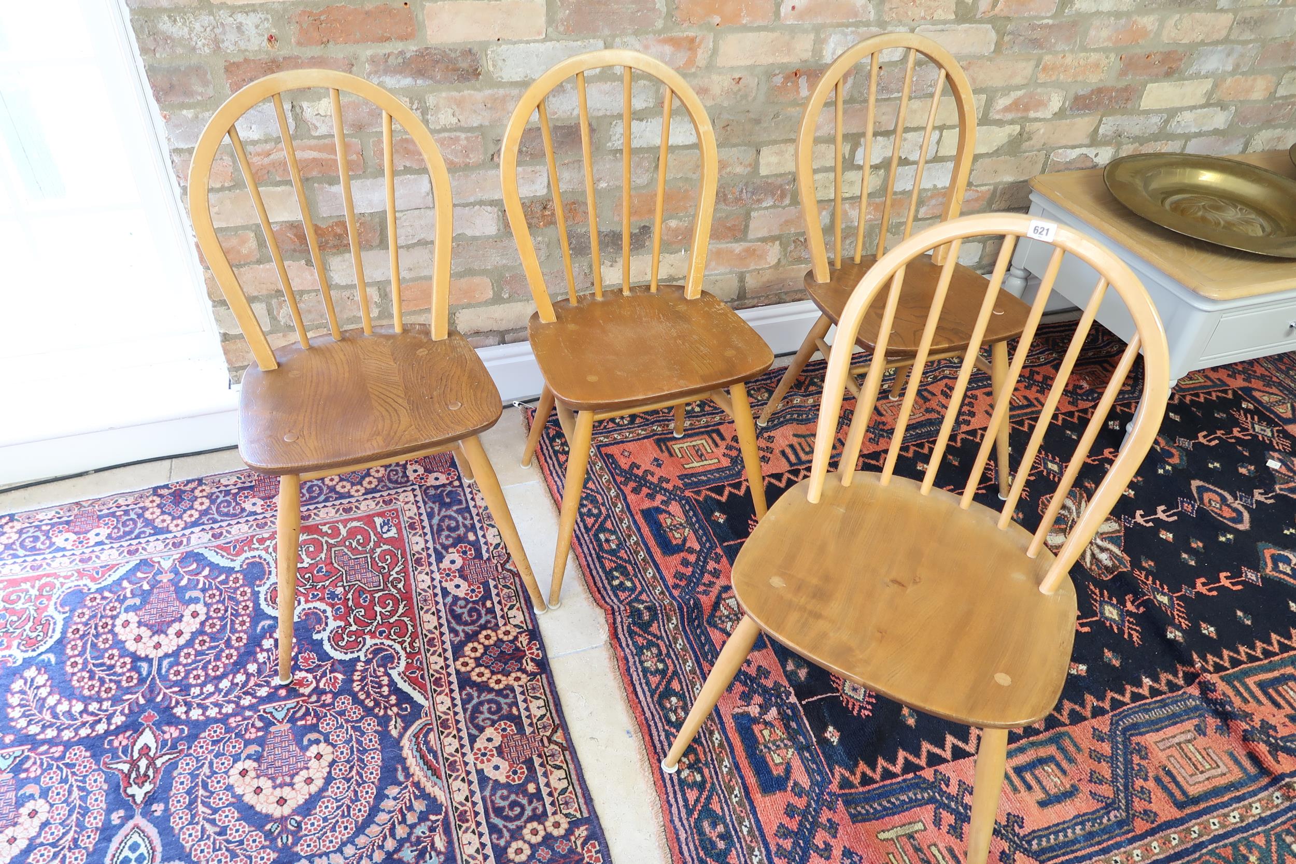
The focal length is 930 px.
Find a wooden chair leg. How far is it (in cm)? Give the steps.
Location: (288, 567)
Edge pixels: (285, 684), (291, 474)
Span in pixels = sqrt((291 - 285)^2 + (684 - 474)^2) = 210 px
Actual span: about 31.3 cm
Depth = focal length * actual span / span in pixels = 930 * 31.3 / 210 = 138.6 cm
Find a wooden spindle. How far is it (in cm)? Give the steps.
Location: (1011, 376)
Edge pixels: (965, 508), (1060, 246)
Span in pixels = sqrt((1060 - 965)^2 + (508 - 246)^2) = 279 px
Actual span: about 36.3 cm
Depth = focal length * actual span / span in pixels = 930 * 36.3 / 279 = 121.0 cm
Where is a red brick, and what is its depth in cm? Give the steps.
Location: (278, 65)
Edge pixels: (226, 73), (349, 60)
Span in pixels = sqrt((349 - 226)^2 + (73 - 60)^2) = 124 px
Actual span: about 20.2 cm
Depth = focal length * actual span / span in pixels = 930 * 20.2 / 124 = 151.5 cm
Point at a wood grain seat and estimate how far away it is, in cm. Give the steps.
Location: (913, 598)
Edge pixels: (752, 534), (1068, 663)
Span in pixels = sqrt((1068 - 752)^2 + (663 - 534)^2) = 341 px
Actual span: about 43.5 cm
Depth = focal length * actual span / span in pixels = 930 * 43.5 / 341 = 118.6 cm
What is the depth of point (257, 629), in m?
1.546
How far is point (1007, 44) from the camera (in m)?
1.894
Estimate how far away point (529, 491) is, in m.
1.836
